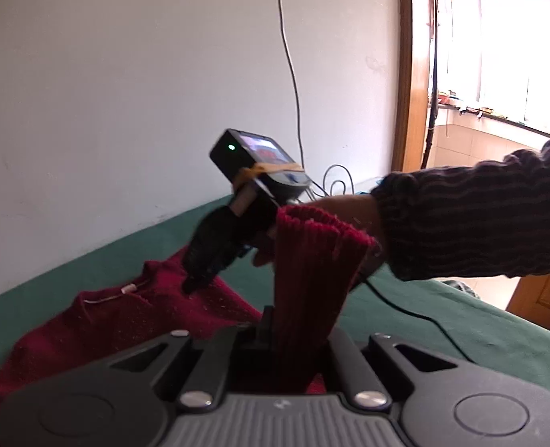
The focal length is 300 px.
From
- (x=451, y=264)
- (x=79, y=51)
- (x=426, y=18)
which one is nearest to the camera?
(x=451, y=264)

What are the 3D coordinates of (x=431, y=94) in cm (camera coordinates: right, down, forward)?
(86.0, -73.5, 137.9)

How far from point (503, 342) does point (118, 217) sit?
0.707 metres

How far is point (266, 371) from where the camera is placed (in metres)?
0.095

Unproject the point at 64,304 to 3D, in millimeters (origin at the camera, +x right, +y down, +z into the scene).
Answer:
(-337, 122, 373)

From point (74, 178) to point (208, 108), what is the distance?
32.8cm

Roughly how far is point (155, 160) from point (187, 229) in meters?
0.162

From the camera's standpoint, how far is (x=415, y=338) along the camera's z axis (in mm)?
314

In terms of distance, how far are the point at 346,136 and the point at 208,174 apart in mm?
560

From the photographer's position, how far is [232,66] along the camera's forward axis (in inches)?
24.62

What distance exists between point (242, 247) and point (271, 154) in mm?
94

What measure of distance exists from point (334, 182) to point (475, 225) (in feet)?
2.687

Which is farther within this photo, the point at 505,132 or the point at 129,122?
the point at 505,132

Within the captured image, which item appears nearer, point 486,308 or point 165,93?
point 486,308

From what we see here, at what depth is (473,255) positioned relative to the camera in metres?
0.225

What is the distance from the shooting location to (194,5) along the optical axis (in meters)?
0.493

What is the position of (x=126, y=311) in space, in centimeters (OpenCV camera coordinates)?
(-20.9, 12.0, 36.4)

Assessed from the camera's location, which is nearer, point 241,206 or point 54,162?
point 241,206

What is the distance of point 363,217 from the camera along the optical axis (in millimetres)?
256

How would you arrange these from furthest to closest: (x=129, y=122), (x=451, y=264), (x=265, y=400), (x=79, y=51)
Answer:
(x=129, y=122) → (x=79, y=51) → (x=451, y=264) → (x=265, y=400)

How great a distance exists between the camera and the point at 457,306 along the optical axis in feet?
1.168

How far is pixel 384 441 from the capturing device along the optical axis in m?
0.042

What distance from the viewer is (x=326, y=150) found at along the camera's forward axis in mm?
958
